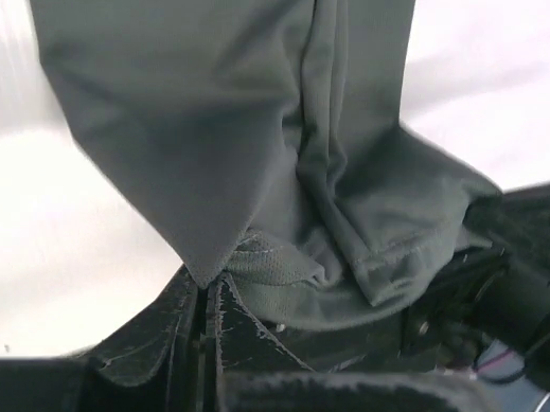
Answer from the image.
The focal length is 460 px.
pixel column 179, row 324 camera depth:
3.6 inches
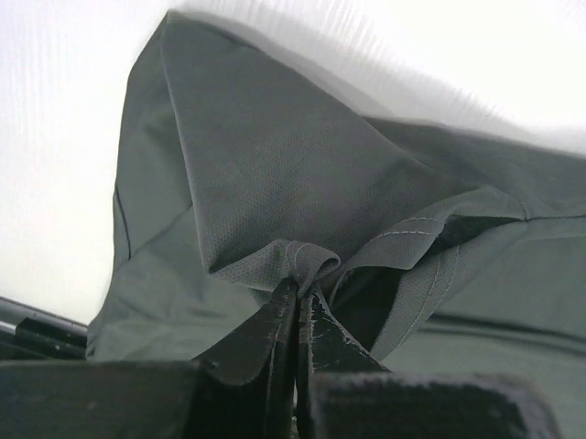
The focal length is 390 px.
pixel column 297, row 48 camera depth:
7.6 inches
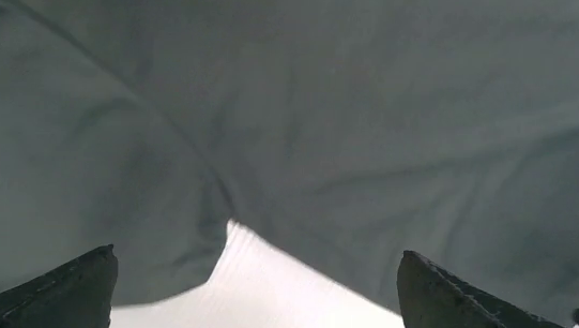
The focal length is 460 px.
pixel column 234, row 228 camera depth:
10.1 inches
